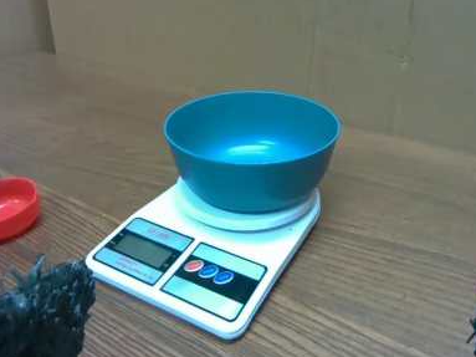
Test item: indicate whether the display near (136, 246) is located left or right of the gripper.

left

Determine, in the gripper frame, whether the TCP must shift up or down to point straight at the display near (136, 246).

down

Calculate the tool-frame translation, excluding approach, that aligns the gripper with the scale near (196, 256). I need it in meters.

left 0.080m / down 0.160m

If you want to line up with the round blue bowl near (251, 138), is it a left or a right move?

left

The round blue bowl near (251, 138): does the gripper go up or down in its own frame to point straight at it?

down

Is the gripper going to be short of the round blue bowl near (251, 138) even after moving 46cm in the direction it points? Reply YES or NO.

NO

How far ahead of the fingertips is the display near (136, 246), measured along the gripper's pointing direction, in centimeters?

20.3cm

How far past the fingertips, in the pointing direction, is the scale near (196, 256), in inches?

7.6in

